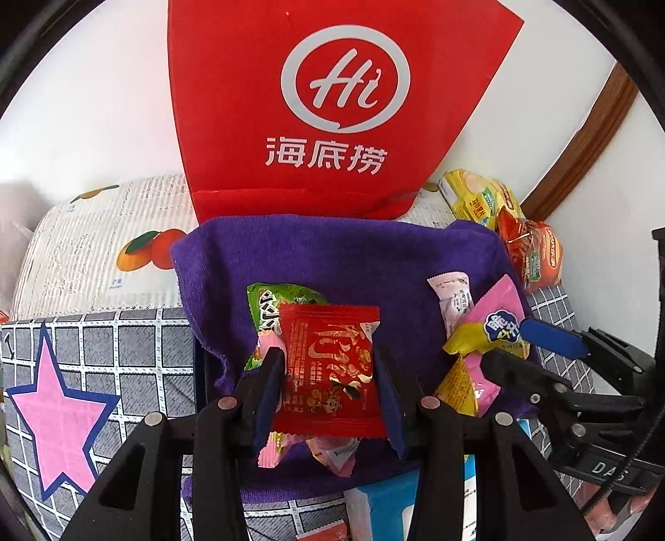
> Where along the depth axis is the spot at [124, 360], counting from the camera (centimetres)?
15.1 cm
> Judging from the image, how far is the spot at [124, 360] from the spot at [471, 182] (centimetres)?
45.0 cm
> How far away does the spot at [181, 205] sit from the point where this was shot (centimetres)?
23.7 cm
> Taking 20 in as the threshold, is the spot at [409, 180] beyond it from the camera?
no
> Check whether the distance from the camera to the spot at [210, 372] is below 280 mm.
yes
